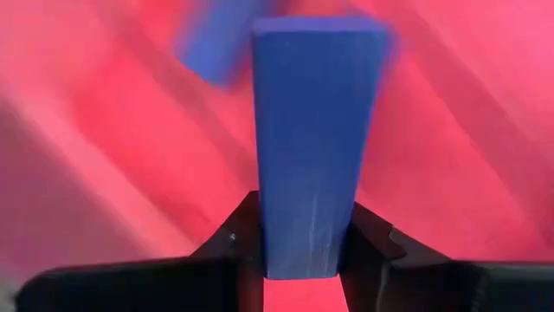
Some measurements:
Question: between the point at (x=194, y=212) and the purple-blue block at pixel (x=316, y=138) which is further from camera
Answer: point at (x=194, y=212)

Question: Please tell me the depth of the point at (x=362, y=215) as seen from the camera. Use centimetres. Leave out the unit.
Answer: 8.4

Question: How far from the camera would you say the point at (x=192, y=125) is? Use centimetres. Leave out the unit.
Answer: 14.7

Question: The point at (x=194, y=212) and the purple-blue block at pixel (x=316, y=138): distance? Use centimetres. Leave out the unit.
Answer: 12.0

